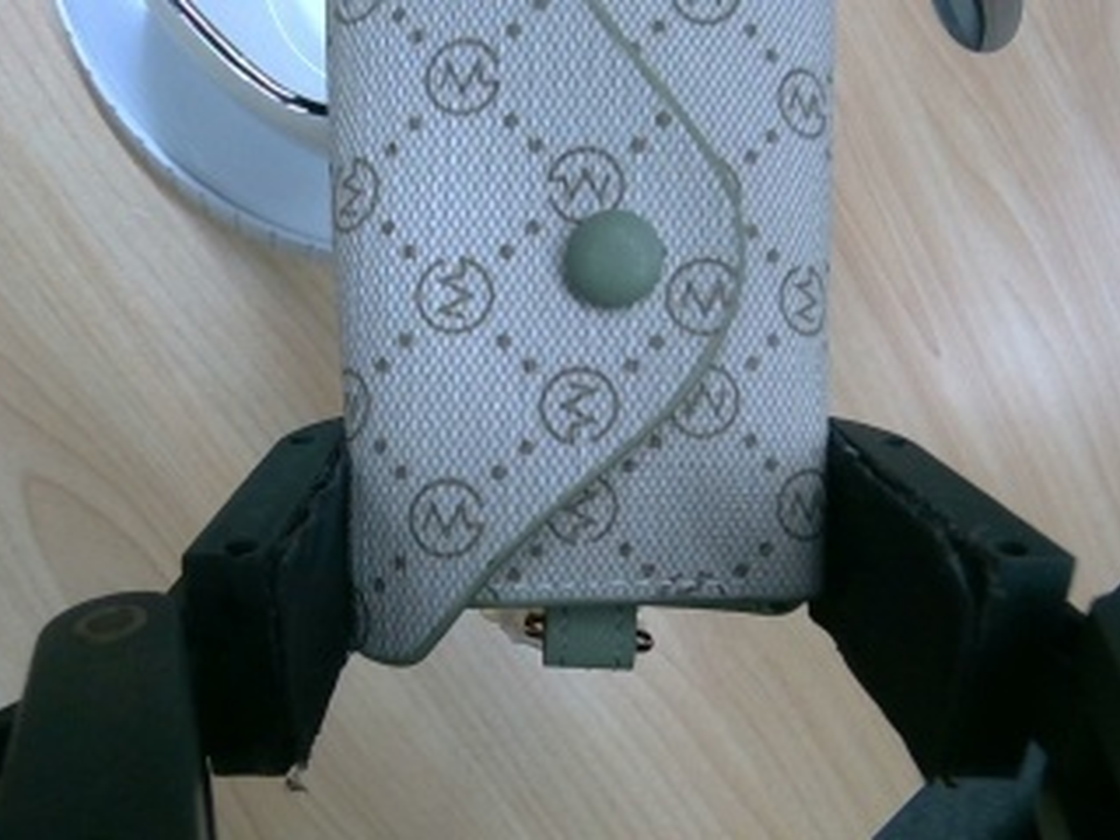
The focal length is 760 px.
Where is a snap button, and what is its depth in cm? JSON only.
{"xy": [614, 260], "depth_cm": 7.7}
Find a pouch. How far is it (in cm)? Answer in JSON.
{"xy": [579, 316], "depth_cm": 8.0}
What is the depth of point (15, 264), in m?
0.197
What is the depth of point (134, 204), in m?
0.207
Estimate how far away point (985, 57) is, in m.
0.303
